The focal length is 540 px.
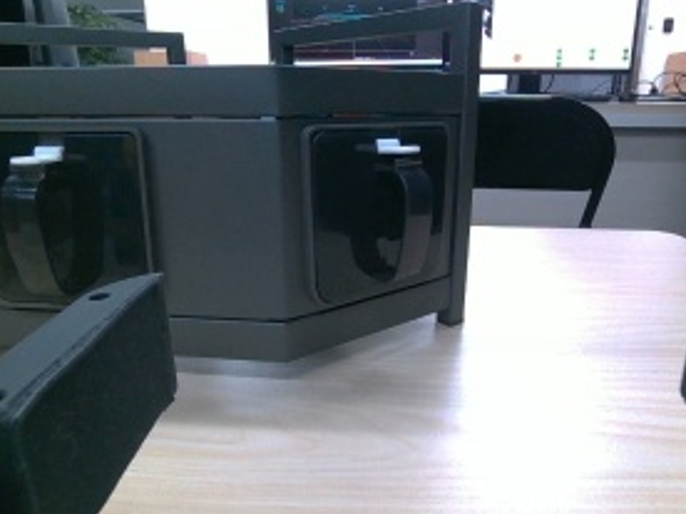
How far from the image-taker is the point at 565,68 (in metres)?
1.713

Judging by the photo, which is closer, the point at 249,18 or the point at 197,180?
the point at 197,180

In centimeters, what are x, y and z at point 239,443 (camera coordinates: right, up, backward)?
(-3.1, -5.7, -16.6)

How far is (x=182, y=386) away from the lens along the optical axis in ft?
0.655

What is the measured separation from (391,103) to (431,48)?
1.760 meters

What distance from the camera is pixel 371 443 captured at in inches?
6.49

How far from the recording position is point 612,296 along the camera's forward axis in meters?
0.279

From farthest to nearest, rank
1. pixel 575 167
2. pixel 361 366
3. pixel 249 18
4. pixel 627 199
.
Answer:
1. pixel 249 18
2. pixel 627 199
3. pixel 575 167
4. pixel 361 366

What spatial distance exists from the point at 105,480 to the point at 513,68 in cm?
189.7

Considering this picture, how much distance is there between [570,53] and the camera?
169.5 centimetres

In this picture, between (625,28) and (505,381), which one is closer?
(505,381)

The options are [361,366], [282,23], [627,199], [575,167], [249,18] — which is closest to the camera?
[361,366]

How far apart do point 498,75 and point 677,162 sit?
0.642 metres

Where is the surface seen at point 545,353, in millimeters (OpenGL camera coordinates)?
(84, -40, -219)

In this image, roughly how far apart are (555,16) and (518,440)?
1.830 meters

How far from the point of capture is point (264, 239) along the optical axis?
18.3cm

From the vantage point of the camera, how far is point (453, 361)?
21.4cm

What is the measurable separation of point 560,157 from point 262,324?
36.87 inches

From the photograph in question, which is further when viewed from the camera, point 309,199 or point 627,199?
point 627,199

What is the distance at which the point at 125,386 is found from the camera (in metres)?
0.079

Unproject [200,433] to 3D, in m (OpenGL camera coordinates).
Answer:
(-0.044, -0.055, -0.172)

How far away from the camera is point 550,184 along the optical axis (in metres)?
1.027

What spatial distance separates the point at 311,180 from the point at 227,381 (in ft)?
0.265
